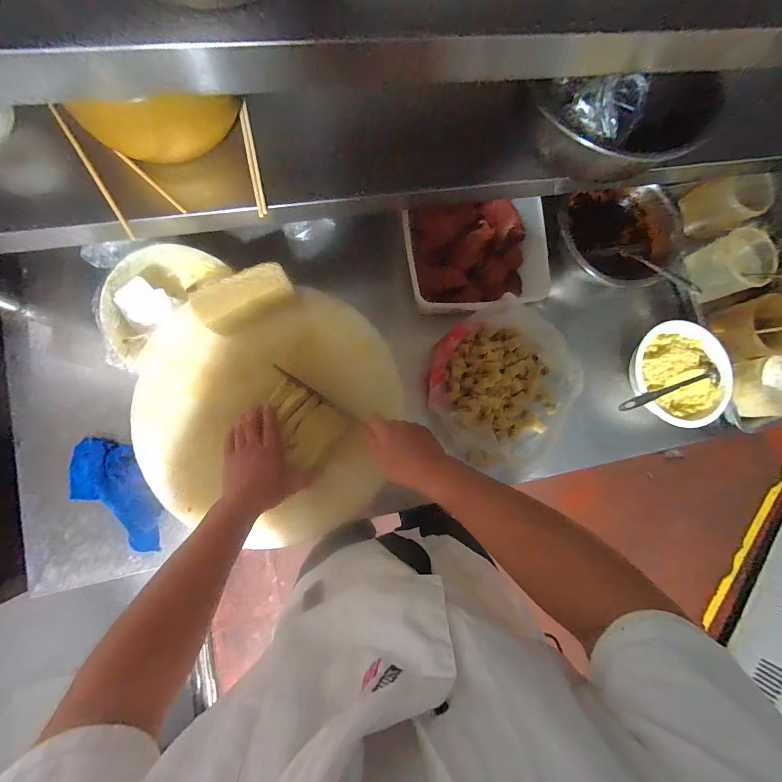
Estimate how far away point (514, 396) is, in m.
0.632
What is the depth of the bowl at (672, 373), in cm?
74.7
